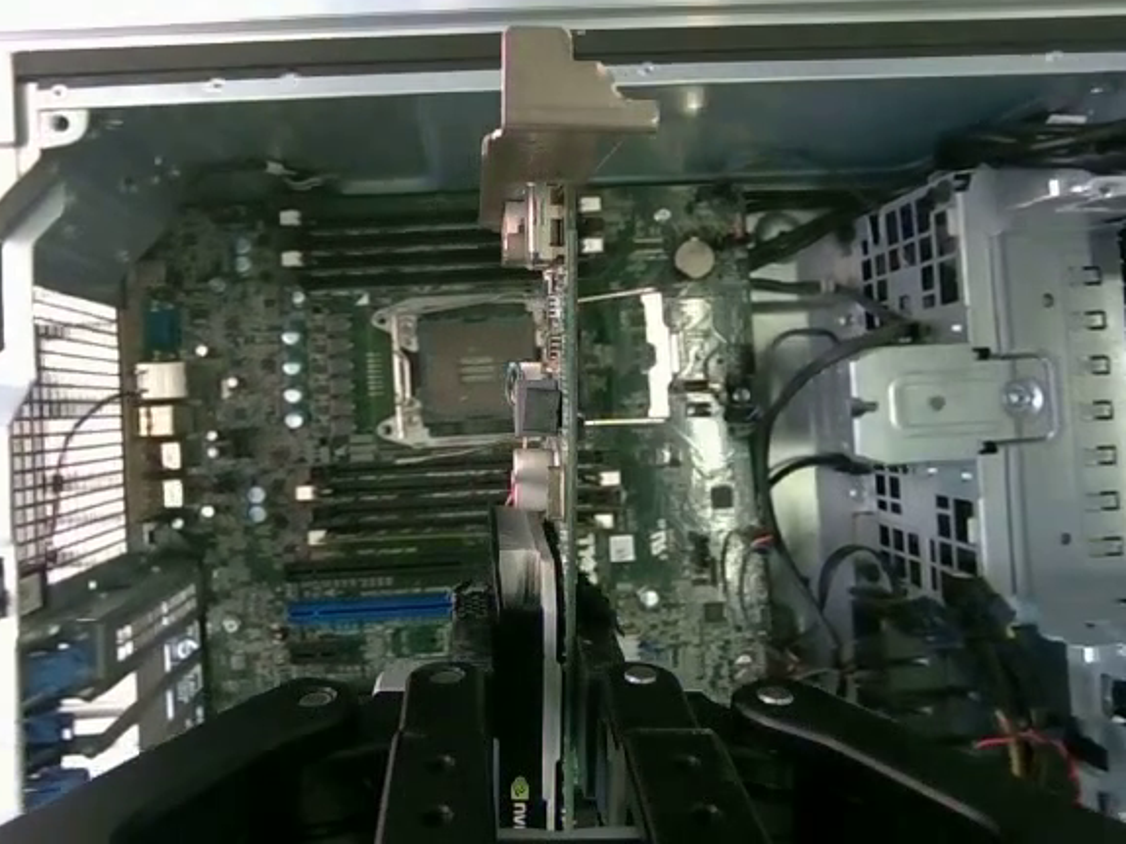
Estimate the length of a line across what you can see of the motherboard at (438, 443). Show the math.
Real size ≈ 30.0 cm
Endpoints: (139, 451), (746, 435)
Size in pixels = √((746 − 139)² + (451 − 435)²) = 607 px
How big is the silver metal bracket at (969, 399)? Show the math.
Real size ≈ 8.3 cm
Endpoints: (857, 408), (1052, 394)
Size in pixels = √((1052 − 857)² + (408 − 394)²) = 196 px
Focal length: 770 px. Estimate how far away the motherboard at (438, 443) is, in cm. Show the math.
Distance = focal length × real size / size in pixels = 770 × 30.0 / 607 = 38.1 cm
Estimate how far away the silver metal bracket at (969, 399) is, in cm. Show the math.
Distance = focal length × real size / size in pixels = 770 × 8.3 / 196 = 32.6 cm
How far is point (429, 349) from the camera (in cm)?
38.8
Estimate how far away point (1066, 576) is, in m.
0.32
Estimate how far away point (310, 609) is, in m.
0.38
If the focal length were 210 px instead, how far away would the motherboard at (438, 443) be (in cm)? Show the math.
Distance = focal length × real size / size in pixels = 210 × 30.0 / 607 = 10.4 cm
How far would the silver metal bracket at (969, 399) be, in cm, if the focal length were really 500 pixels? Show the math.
Distance = focal length × real size / size in pixels = 500 × 8.3 / 196 = 21.2 cm
